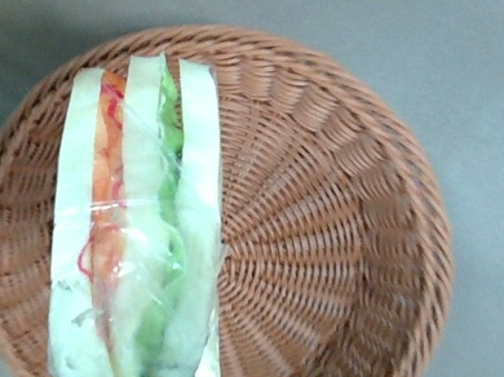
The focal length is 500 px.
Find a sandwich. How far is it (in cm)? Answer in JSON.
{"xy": [137, 267], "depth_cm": 12.0}
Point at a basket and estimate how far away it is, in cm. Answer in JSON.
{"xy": [332, 254], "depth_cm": 32.9}
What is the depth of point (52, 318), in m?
0.117
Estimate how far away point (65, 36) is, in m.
0.336
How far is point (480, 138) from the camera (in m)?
0.312
